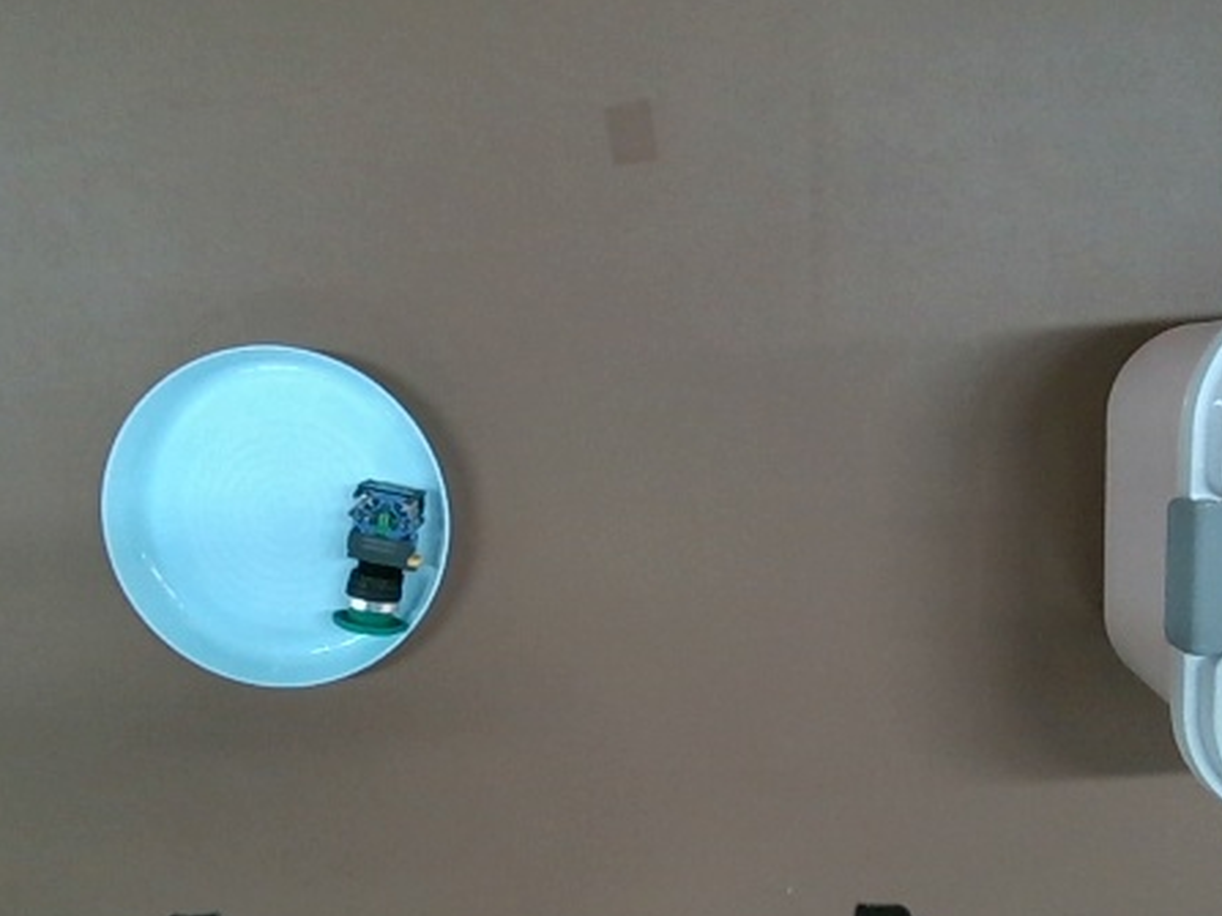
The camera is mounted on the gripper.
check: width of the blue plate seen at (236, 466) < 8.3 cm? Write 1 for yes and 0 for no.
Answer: 0
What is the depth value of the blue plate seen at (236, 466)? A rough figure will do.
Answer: About 58 cm
